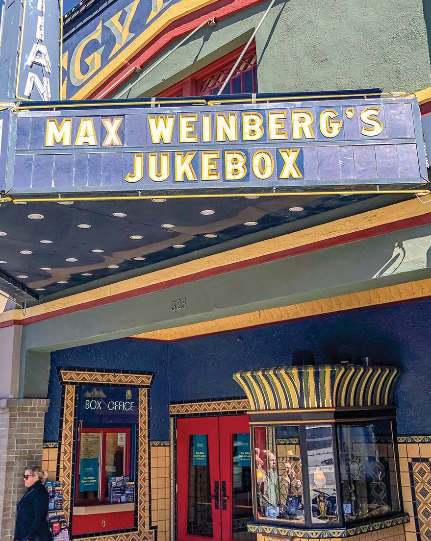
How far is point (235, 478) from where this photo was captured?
1119 centimetres

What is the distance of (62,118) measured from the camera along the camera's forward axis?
5974 millimetres

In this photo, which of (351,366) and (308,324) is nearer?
(351,366)

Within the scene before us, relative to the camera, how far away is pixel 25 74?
27.4ft

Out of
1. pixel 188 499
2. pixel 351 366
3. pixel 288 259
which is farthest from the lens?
pixel 188 499

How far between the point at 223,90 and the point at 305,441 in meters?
4.58

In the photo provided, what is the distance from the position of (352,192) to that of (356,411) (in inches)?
144

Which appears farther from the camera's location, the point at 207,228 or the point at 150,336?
the point at 150,336

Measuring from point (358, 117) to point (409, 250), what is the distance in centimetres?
126

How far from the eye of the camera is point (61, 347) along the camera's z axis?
410 inches

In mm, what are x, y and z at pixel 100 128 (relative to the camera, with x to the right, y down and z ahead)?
(-1050, -1293, 5917)

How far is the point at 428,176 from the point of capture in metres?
5.62

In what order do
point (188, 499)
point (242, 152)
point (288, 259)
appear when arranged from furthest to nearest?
1. point (188, 499)
2. point (288, 259)
3. point (242, 152)

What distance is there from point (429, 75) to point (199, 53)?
11.4 feet

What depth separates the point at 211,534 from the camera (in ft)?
37.4

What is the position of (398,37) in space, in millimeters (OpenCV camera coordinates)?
(1808, -2305, 6455)

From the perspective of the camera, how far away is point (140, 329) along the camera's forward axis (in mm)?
8928

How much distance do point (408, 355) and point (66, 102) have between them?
5.64 metres

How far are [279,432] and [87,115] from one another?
190 inches

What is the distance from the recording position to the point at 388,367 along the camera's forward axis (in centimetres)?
876

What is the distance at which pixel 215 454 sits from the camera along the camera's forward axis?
456 inches

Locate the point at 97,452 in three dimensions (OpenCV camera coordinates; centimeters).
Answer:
(-201, 308, 1144)

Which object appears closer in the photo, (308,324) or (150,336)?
(308,324)
